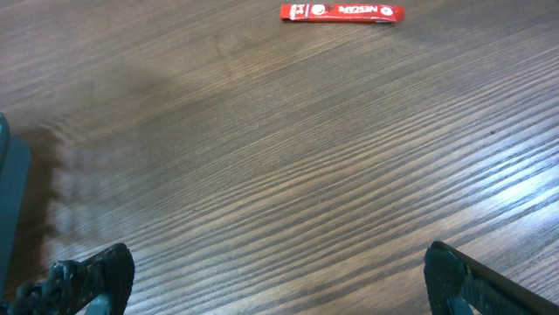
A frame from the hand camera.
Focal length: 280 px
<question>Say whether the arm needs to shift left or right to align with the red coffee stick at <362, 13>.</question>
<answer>Right.</answer>
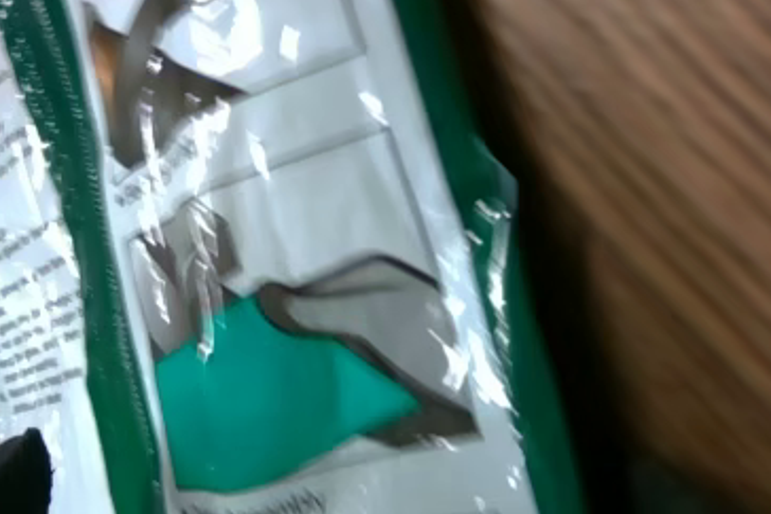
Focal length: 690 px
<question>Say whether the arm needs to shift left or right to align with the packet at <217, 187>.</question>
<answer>Left.</answer>
